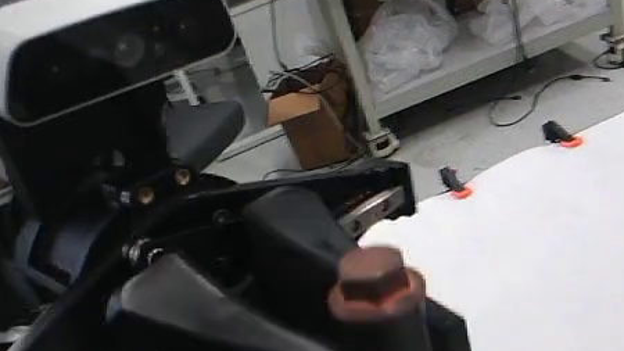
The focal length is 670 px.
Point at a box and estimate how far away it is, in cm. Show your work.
Location: (314, 125)
Opposite edges: (268, 118), (347, 115)
Size in the image = sqrt((347 - 268)^2 + (118 - 115)^2) = 79 px
True size ≈ 34.3 cm
Distance from the camera = focal length * true size / size in the image = 670 * 34.3 / 79 = 290.9 cm
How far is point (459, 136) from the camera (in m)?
2.688
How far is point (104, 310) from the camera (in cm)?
16.2
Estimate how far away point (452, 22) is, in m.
2.933
